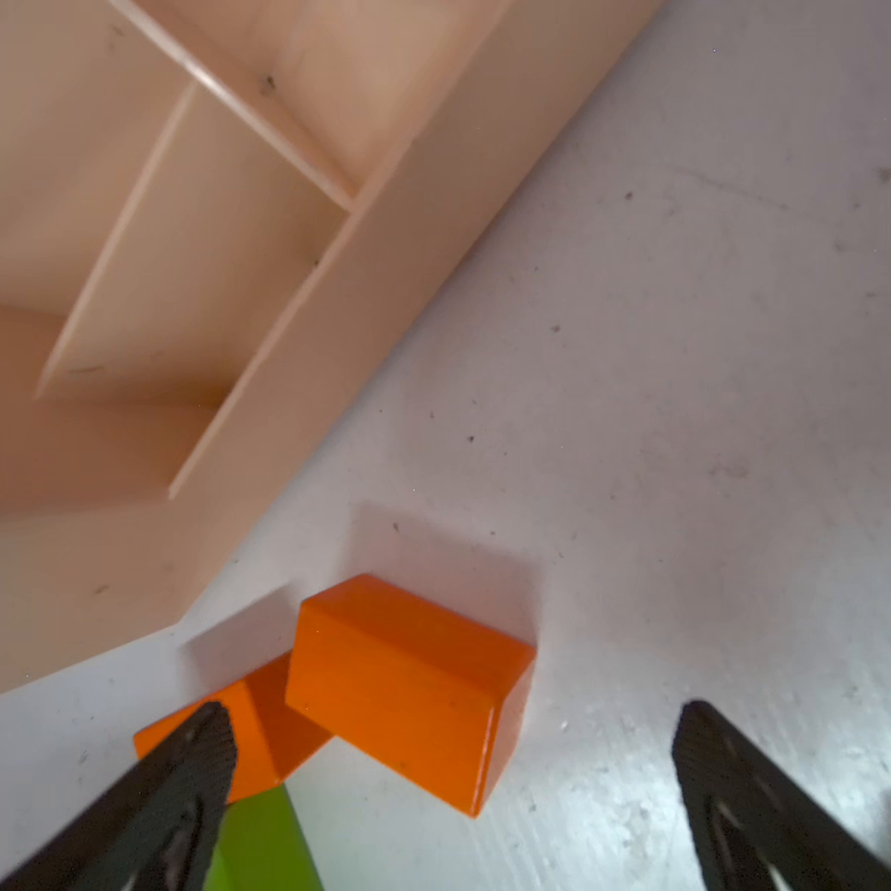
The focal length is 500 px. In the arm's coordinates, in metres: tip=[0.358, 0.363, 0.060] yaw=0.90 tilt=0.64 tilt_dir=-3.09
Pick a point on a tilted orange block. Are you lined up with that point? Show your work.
Tilted orange block: at (410, 686)
Going straight down, the gripper lands at: (518, 664)
Offset right in the picture ≈ -0.024 m
Offset up in the picture ≈ -0.005 m
Picture right, in the arm's axes = (cos(yaw), sin(yaw)) = (cos(0.90), sin(0.90)) = (0.622, 0.783)
Picture up, in the arm's axes = (-sin(yaw), cos(yaw)) = (-0.783, 0.622)
Move = offset right · picture right + offset up · picture up = -0.024 · (0.622, 0.783) + (-0.005) · (-0.783, 0.622) = (-0.011, -0.022) m
Goal = tip + move = (0.358, 0.363) + (-0.011, -0.022) = (0.347, 0.341) m
Length of the move = √((-0.011)² + (-0.022)²) = 0.025 m
Lined up (within 0.02 m)? 0.025 ≥ 0.02, so no
